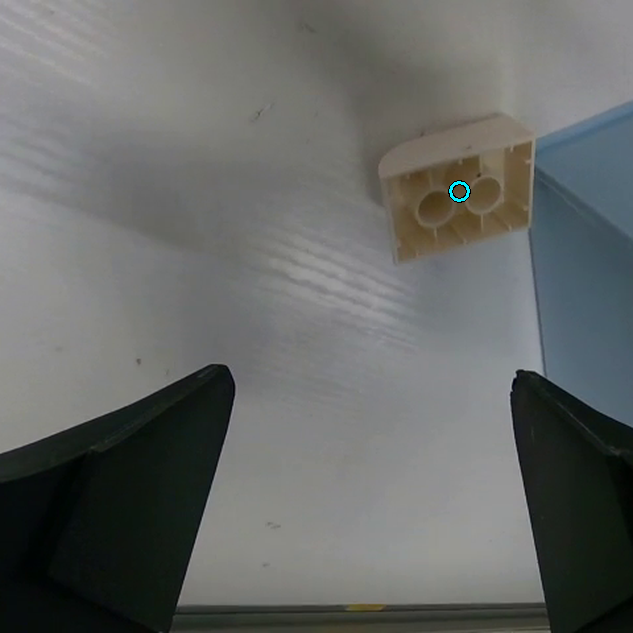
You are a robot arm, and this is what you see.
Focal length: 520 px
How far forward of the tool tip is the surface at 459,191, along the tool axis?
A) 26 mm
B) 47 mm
B)
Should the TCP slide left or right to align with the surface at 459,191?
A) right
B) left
A)
